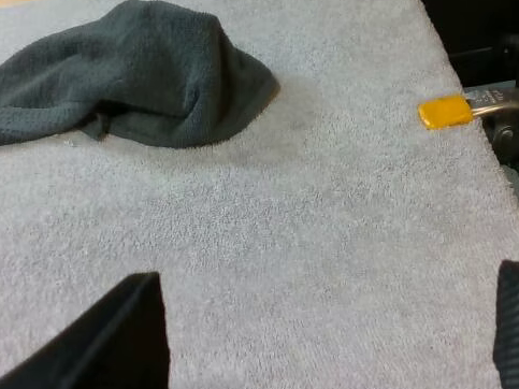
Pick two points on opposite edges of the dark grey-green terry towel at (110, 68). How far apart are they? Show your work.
Actual size ≈ 9.5 cm
Edges: (110, 12), (111, 132)
Apparent size = √((111 - 110)² + (132 - 12)²) = 120 px
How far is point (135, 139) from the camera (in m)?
0.47
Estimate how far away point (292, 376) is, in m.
0.33
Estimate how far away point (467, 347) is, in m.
0.33
